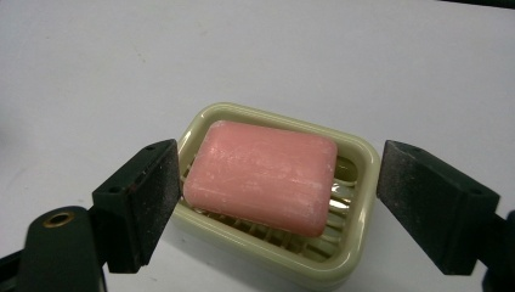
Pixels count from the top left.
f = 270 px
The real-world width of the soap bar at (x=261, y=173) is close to 5.1cm.
